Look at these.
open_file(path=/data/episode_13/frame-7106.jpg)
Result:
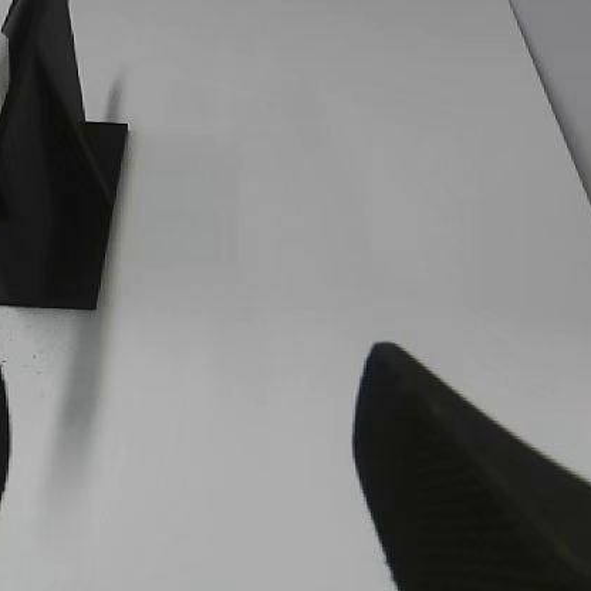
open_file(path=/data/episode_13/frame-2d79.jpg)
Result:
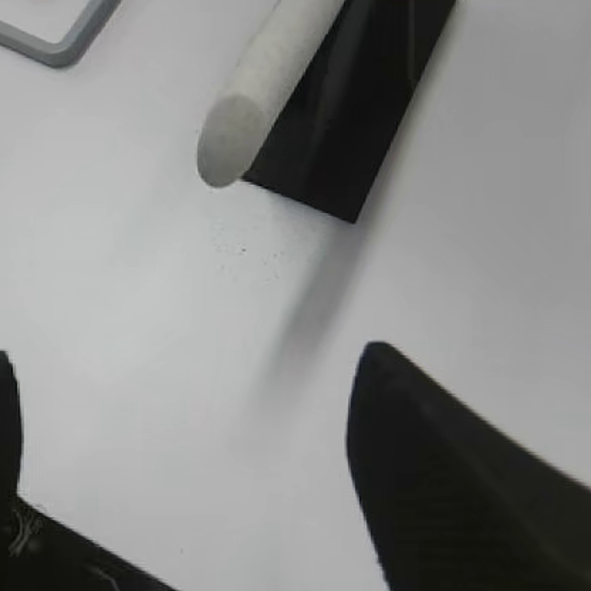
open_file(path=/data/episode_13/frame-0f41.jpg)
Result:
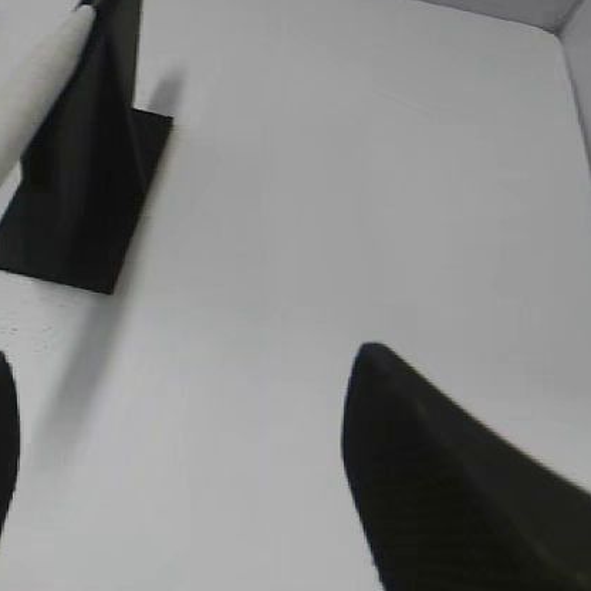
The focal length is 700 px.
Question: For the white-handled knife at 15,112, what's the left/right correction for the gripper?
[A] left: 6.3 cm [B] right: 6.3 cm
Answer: A

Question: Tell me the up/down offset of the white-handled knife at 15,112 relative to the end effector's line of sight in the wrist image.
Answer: up: 1.3 cm

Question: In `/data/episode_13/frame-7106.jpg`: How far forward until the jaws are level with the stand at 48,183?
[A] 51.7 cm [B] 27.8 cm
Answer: B

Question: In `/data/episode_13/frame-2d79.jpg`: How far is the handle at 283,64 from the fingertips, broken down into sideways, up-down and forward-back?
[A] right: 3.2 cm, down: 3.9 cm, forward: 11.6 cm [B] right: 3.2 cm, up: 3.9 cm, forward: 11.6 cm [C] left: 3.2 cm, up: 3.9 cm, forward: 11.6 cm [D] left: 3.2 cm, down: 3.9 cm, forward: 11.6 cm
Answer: B

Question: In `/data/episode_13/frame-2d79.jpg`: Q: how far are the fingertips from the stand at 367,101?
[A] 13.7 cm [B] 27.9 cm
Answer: B

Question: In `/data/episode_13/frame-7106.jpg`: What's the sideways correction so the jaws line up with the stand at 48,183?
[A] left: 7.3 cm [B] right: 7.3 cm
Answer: A

